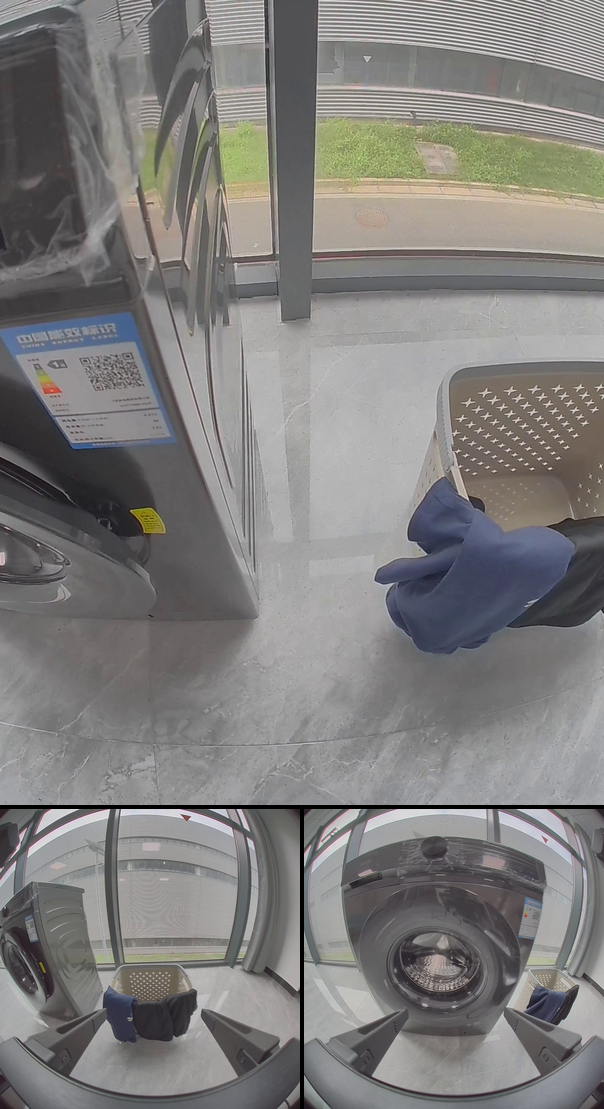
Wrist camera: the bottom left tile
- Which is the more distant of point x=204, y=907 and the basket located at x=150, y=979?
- point x=204, y=907
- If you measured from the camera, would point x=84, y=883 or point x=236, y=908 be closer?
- point x=84, y=883
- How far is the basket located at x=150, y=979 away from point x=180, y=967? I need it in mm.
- 198 millimeters
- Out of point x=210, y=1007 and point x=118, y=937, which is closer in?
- point x=210, y=1007
